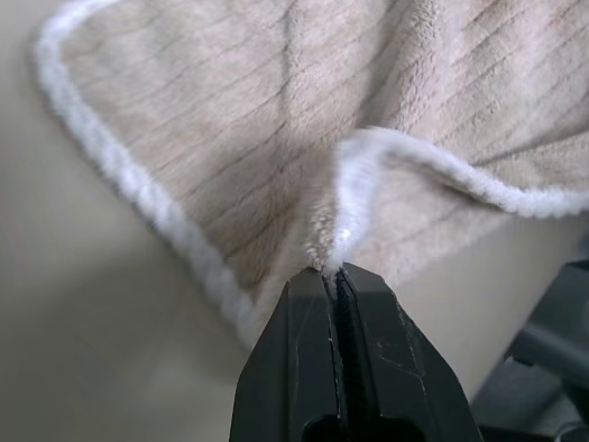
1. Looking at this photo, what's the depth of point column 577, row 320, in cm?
34.0 centimeters
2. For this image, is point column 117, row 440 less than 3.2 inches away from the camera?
no
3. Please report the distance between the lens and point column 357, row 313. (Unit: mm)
73 millimeters
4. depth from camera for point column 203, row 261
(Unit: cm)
14.2 centimeters
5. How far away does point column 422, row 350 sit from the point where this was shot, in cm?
6.7 centimeters
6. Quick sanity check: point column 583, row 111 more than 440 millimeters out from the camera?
no
